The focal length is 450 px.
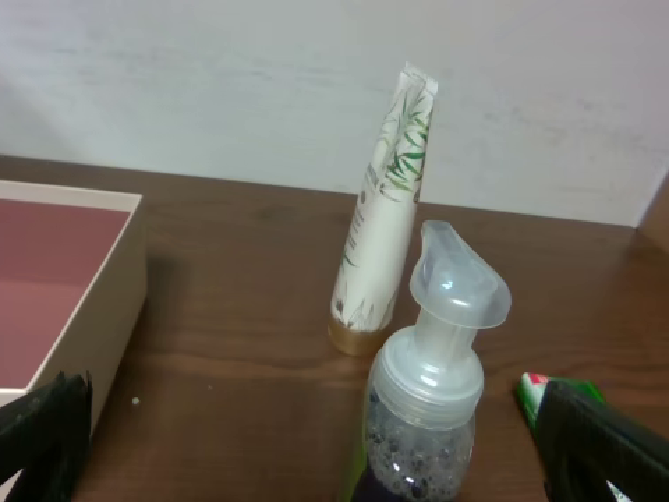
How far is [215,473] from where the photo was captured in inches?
9.97

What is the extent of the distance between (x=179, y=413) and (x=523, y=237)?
1.573 ft

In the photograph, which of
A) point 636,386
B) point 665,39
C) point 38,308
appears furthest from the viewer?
point 665,39

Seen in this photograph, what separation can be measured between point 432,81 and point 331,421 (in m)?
0.219

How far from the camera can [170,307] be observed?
0.366 metres

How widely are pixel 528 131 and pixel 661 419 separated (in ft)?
1.250

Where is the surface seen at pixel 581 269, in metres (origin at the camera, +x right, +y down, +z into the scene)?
(0.293, 0.022, 0.548)

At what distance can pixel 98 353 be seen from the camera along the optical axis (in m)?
0.254

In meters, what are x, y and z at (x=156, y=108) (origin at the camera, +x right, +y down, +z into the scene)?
(-0.219, -0.176, 0.544)

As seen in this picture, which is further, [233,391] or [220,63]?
[220,63]

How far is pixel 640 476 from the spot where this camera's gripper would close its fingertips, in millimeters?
56

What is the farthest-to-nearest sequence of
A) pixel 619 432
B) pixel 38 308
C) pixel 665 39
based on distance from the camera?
pixel 665 39, pixel 38 308, pixel 619 432

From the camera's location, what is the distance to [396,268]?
0.318 m

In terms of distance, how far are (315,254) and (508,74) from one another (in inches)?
13.14

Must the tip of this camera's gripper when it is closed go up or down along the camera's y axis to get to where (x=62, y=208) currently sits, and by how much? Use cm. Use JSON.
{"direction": "up", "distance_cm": 6.6}

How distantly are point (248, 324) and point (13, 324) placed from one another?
6.81 inches

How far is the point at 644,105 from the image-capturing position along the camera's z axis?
60.2cm

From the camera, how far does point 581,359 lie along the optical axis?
400 mm

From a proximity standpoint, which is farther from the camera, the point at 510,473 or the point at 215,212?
the point at 215,212

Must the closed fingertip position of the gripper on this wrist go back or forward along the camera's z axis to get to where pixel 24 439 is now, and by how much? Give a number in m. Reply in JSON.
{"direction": "back", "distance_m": 0.023}

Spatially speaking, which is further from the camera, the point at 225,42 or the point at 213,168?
the point at 213,168

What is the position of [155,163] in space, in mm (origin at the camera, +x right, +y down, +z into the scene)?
(-236, -115, 584)

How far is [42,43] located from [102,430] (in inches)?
17.98

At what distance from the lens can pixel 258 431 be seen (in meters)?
0.281

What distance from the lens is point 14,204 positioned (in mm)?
319

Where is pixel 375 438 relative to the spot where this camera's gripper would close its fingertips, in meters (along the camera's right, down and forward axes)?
(0.021, 0.038, 0.080)

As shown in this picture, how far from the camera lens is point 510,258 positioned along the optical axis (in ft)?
1.783
